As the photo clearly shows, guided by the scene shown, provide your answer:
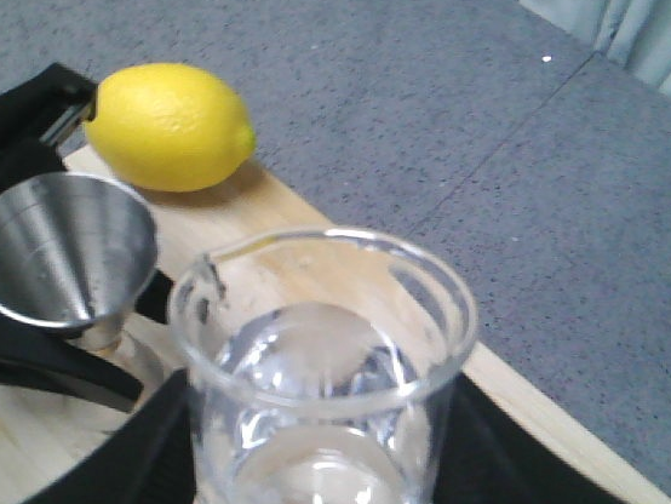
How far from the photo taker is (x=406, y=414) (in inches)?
3.93

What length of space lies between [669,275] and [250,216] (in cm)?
27.1

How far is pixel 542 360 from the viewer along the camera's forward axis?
13.19 inches

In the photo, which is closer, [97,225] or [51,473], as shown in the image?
[97,225]

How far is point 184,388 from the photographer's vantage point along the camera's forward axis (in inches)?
4.14

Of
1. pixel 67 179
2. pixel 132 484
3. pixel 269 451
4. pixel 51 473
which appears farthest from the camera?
pixel 51 473

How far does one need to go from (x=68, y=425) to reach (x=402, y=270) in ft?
0.68

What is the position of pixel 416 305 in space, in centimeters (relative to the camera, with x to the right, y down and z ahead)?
(1.5, 1.0, 11.0)

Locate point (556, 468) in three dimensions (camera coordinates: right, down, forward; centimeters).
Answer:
(2.9, 2.8, 8.0)

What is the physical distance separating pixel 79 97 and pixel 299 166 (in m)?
0.17

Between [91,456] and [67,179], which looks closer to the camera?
[91,456]

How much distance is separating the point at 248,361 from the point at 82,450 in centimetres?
17.5

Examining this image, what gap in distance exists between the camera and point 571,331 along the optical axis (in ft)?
1.15

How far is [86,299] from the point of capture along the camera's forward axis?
16.9 cm

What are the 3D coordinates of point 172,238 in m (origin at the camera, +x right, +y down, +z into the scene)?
(-0.085, -0.007, 0.308)

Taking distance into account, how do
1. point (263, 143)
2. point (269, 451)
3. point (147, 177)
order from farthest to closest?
point (263, 143), point (147, 177), point (269, 451)

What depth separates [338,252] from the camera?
102 millimetres

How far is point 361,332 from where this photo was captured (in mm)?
109

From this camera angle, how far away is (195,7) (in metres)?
0.44

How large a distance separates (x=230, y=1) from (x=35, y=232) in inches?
13.55

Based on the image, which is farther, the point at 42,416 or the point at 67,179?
the point at 42,416

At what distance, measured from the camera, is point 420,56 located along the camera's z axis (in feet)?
1.51

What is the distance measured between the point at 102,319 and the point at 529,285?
279mm
